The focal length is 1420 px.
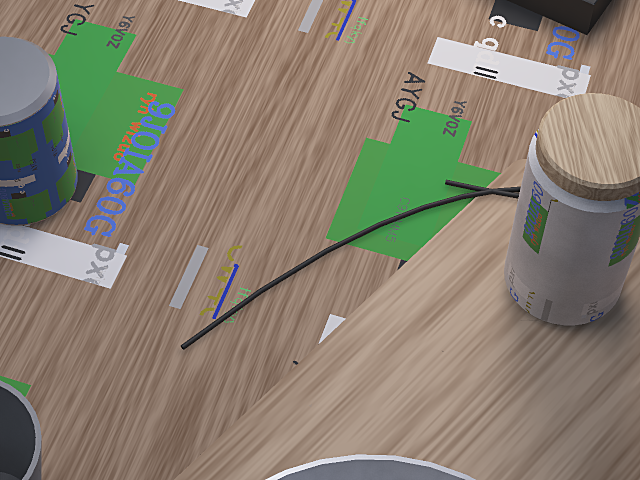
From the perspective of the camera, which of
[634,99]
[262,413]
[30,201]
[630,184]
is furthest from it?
[634,99]

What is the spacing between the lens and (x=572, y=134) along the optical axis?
805 mm

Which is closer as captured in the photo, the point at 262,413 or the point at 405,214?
the point at 262,413

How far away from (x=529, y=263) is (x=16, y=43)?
13.68 inches

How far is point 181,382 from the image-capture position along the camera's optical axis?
87.6cm

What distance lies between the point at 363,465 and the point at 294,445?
2.61 inches

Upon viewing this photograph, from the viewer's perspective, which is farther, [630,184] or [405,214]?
[405,214]

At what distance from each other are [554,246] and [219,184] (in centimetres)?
24.8

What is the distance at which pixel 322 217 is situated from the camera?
95.0 centimetres

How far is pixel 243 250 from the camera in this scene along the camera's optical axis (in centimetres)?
93.4

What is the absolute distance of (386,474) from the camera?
0.801 m

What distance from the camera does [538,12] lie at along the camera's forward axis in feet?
3.476

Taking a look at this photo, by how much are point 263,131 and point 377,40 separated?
12.0 centimetres

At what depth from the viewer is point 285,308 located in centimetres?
90.8

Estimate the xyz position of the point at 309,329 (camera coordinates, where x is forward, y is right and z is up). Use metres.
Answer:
(0.899, -0.007, -0.057)

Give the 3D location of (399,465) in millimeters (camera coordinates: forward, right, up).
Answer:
(798, 45, -127)

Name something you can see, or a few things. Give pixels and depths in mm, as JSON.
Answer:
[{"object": "jar", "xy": [577, 210], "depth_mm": 801}]

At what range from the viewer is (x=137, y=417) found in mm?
862
